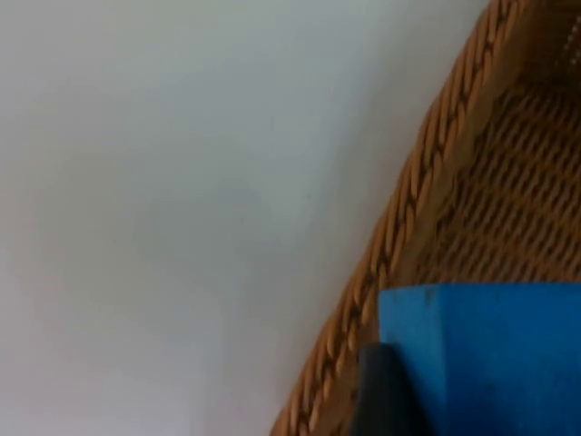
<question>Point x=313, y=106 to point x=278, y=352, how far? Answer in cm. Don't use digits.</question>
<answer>thirteen centimetres</answer>
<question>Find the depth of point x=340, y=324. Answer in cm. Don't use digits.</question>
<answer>twenty-two centimetres</answer>
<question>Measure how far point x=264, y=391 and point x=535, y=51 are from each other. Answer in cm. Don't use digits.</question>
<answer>twenty-one centimetres</answer>
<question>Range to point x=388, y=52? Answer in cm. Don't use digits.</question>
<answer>thirty centimetres</answer>
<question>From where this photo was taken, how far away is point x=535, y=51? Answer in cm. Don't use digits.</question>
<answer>twenty-seven centimetres</answer>
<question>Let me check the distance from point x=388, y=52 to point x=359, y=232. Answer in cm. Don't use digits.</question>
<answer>ten centimetres</answer>
